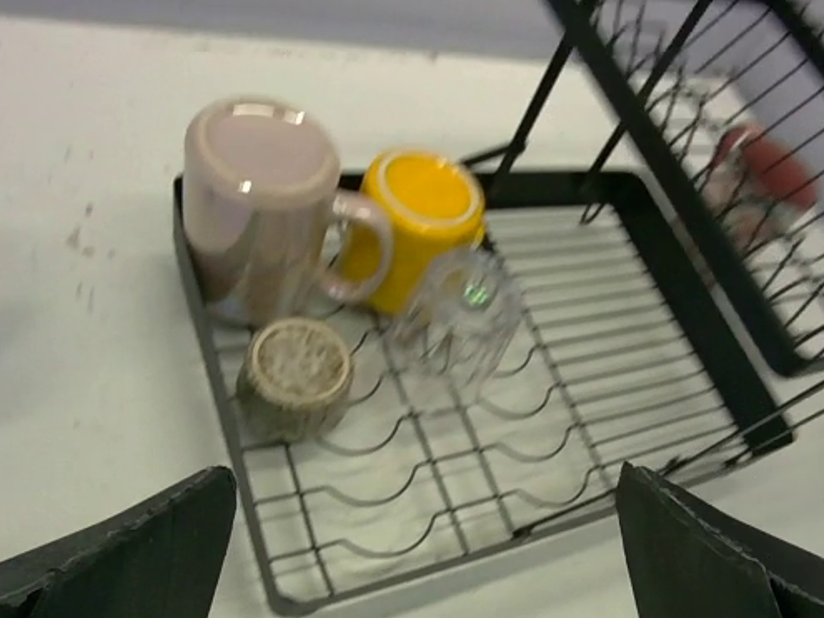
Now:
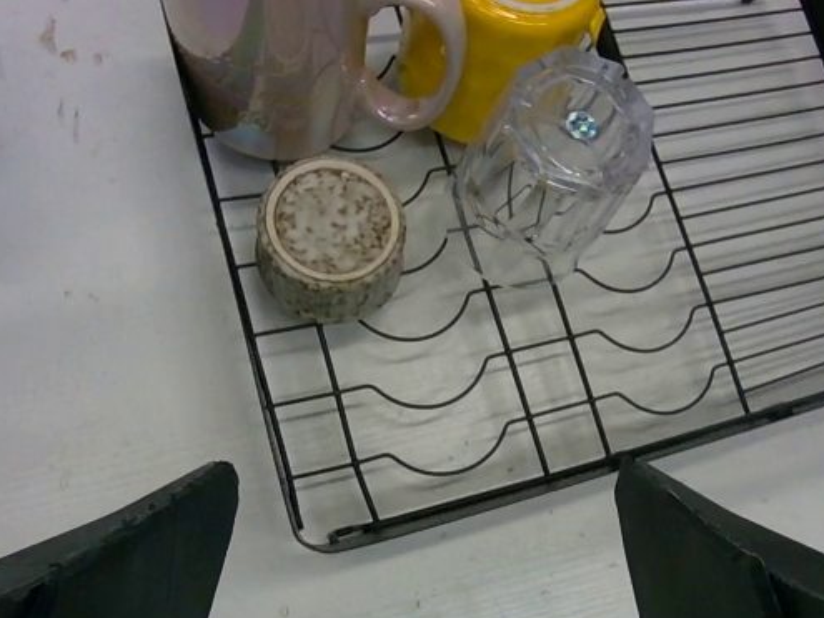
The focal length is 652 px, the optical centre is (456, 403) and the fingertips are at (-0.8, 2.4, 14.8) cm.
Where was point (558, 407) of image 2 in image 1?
[473, 502]
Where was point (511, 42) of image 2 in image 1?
[424, 244]
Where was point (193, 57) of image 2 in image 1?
[203, 252]
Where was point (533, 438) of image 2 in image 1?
[454, 530]
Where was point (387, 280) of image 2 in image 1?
[339, 406]
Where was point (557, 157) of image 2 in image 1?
[459, 318]
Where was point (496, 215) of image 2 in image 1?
[419, 360]
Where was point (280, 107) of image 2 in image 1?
[261, 285]
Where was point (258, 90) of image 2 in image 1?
[246, 274]
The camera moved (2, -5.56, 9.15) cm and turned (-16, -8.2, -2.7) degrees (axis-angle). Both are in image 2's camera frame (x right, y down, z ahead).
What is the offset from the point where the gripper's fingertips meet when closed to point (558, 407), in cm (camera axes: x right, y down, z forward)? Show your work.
Same point in image 1: (473, 502)
Lens distortion: small
Without the rotation = (473, 502) rotated by (16, 8.2, 2.7) degrees = (567, 322)
Shift in y = 322 − 407 = -85 px
Pixels from centre = 322 − 403 = -81 px
Depth = (focal length × move down − pixels from centre × move ahead) / shift = (652 × (-5.56) − (-81) × 9.15) / (-85) = (-3625.12 − (-741.15)) / (-85) = -2883.97 / (-85) = 33.9 cm
Right of the camera = (x − centre x) × depth / focal length = (558 − 456) × 33.9 / 652 = 5.3 cm
Down from the camera = (y − centre y) × depth / focal length = (407 − 403) × 33.9 / 652 = 0.2 cm
Offset = (right, down, depth) − fingertips = (5.3, 0.2, 33.9) − (-0.8, 2.4, 14.8) = (6.1, -2.2, 19.1) cm
Would the fingertips close on that exact spot? no
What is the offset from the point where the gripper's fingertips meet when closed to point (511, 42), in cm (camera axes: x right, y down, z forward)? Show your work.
Same point in image 1: (424, 244)
Lens distortion: small, but the shift is too small to rely on once the turn is undone
Depth ≈ 27.9 cm
Right of the camera ≈ 2.4 cm
Down from the camera ≈ -15.6 cm
Offset = (right, down, depth) − fingertips = (2.4, -15.6, 27.9) − (-0.8, 2.4, 14.8) = (3.2, -18.0, 13.1) cm
Would the fingertips close on that exact spot? no
